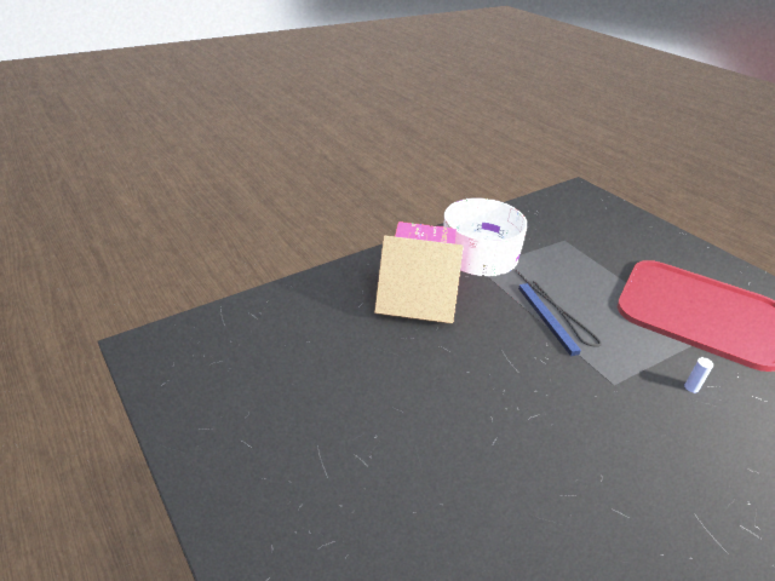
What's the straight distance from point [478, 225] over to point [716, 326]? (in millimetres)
448
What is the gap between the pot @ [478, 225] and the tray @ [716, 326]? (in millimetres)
187
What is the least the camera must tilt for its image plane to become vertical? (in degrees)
38
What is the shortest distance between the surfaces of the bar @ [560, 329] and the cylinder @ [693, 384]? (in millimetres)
151
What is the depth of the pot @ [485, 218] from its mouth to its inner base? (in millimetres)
73
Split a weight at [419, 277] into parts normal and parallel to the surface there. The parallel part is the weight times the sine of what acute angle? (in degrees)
58
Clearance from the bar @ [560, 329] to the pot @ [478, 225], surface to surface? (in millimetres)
48
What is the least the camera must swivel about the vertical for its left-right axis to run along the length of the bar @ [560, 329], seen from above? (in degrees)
73
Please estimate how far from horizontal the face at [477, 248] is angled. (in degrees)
89
